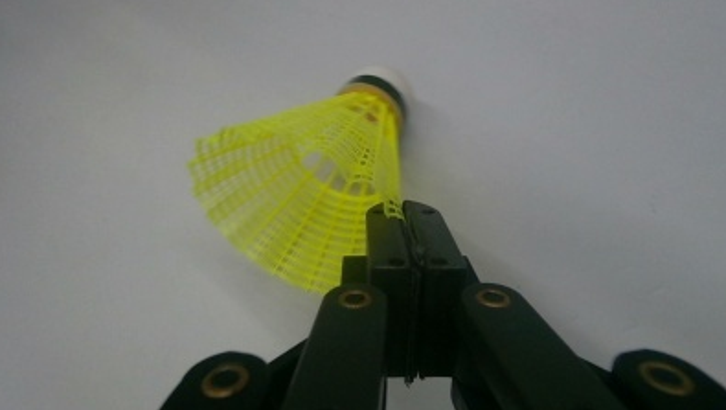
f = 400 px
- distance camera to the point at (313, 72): 18 centimetres.
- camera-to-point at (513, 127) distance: 15 centimetres.
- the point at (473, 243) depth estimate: 13 centimetres.
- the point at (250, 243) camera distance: 14 centimetres.
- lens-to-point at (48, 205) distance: 17 centimetres.
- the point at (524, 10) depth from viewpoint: 18 centimetres.
